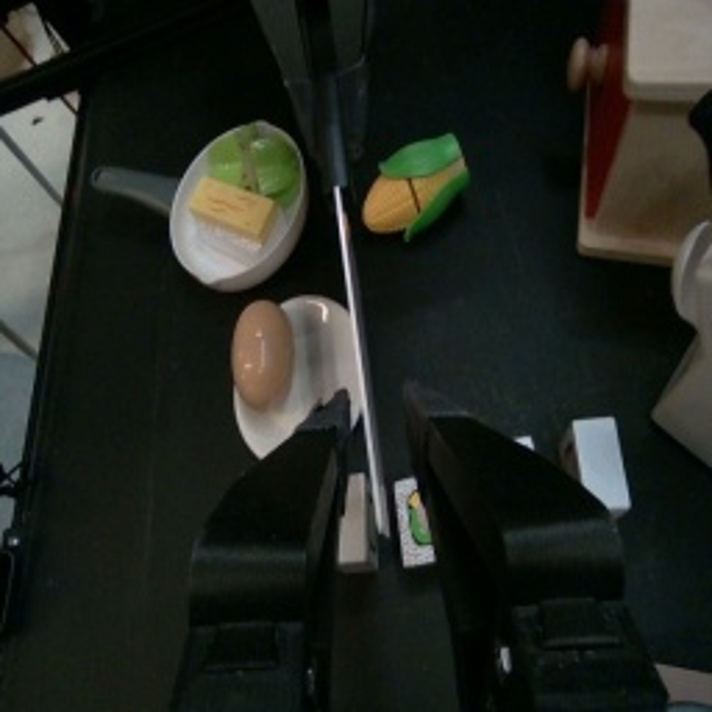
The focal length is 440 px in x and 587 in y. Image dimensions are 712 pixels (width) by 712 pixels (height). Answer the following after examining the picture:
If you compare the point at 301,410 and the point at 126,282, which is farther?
the point at 126,282

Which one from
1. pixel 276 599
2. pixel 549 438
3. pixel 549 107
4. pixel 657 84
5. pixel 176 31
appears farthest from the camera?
pixel 176 31

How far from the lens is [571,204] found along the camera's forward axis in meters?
0.342

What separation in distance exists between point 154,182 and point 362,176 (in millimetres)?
206

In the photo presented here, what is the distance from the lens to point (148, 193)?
0.425 m

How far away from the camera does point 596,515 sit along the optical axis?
0.075 meters

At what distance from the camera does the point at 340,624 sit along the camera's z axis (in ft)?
0.911

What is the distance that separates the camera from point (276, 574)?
7.1 cm

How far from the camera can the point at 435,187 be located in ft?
1.074

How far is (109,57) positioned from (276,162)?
35.8 cm

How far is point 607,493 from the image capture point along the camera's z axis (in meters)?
0.231

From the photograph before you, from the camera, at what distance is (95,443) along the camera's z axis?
37.5 cm

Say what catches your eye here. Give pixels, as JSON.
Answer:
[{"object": "slices", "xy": [418, 515]}]

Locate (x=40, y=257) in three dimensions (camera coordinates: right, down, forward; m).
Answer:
(-0.361, -0.086, 0.495)

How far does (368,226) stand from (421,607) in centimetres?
21.9

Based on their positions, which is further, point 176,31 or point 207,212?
point 176,31

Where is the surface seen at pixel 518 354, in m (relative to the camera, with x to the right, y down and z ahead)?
(0.116, -0.001, 0.310)

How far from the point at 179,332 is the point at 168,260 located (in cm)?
7.2
